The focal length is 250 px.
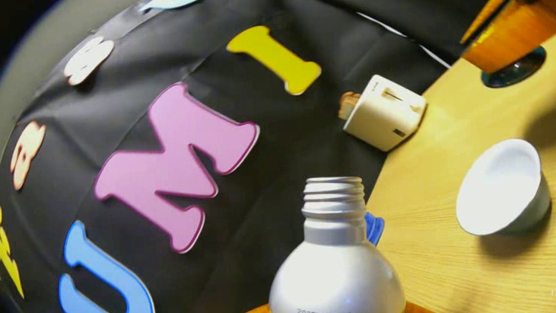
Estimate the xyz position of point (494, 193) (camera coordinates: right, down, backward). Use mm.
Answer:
(157, 26, -125)

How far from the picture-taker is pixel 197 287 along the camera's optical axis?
456 mm

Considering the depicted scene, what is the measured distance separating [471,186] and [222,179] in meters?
0.493

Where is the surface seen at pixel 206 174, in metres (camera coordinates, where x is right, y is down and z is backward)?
(-0.165, 0.040, -0.541)

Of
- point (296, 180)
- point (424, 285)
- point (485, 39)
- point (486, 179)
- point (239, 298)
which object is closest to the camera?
point (485, 39)

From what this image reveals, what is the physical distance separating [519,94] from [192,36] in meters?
0.822

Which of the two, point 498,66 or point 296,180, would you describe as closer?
point 498,66

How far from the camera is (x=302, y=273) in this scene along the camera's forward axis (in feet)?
0.276

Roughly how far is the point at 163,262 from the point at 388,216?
0.504 meters

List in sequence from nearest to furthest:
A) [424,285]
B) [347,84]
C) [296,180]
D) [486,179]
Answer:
1. [486,179]
2. [424,285]
3. [296,180]
4. [347,84]

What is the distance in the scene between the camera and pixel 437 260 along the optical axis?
19.4 centimetres

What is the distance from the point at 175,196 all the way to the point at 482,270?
55.7cm

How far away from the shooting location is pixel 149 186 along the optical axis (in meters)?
0.506

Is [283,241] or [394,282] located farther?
[283,241]

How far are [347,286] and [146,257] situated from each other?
543 mm

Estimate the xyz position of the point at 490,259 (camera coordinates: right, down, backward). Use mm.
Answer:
(166, 89, -120)

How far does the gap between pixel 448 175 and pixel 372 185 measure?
35.7 cm

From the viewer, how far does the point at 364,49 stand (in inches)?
30.21

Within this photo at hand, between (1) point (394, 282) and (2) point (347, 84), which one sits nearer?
(1) point (394, 282)

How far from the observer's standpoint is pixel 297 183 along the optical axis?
592mm

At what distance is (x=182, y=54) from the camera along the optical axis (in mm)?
637

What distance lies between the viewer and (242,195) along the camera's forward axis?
1.810 ft

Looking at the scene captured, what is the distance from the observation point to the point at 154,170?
0.519 metres
